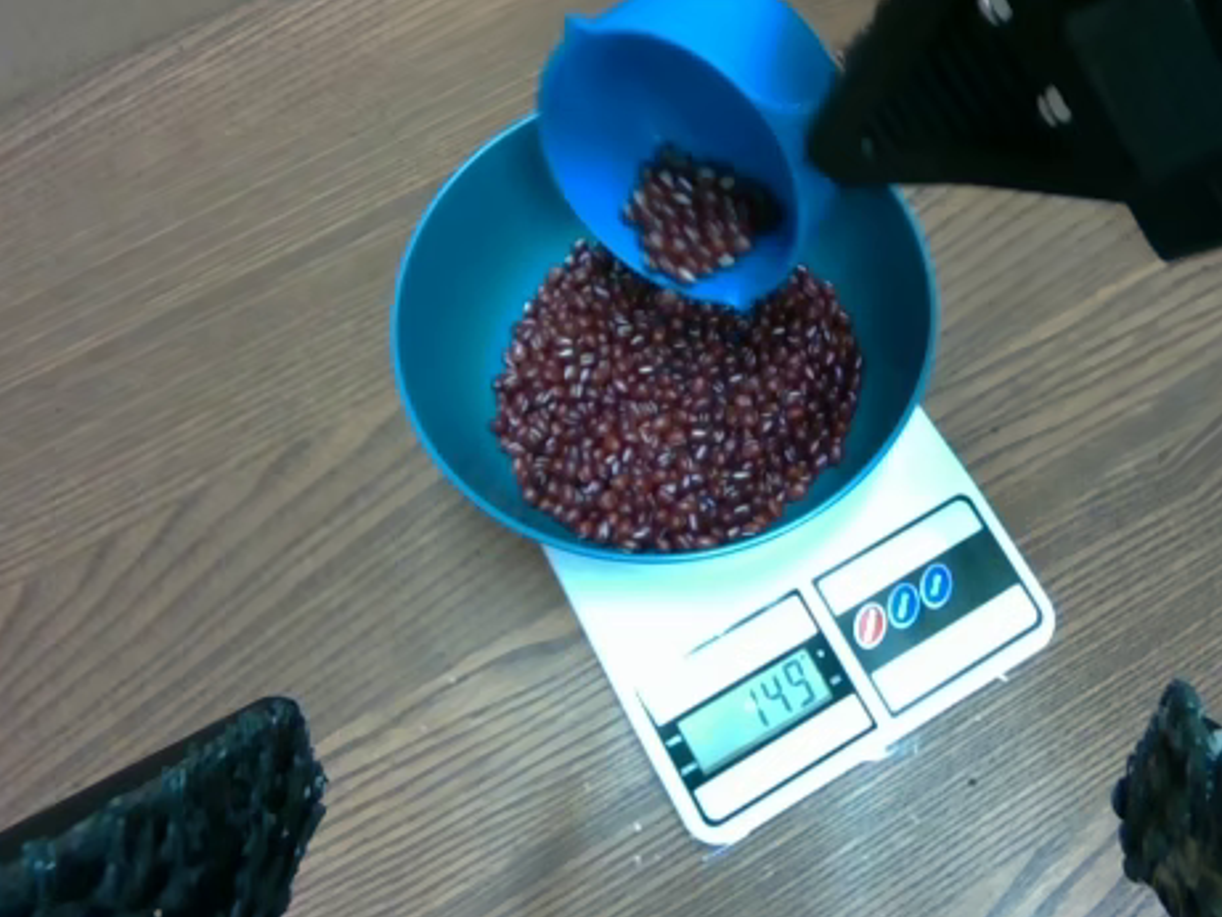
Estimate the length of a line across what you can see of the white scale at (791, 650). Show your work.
True size ≈ 15.2 cm
Edges: (622, 704), (994, 518)
Size in pixels = √((994 - 622)² + (704 - 518)²) = 416 px
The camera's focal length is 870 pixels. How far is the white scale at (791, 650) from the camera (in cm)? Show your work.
Depth = focal length × true size / size in pixels = 870 × 15.2 / 416 = 31.8 cm
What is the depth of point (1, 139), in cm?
42.2
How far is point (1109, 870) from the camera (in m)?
0.296
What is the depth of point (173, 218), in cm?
40.3
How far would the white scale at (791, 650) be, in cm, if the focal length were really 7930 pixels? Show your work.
Depth = focal length × true size / size in pixels = 7930 × 15.2 / 416 = 289.8 cm
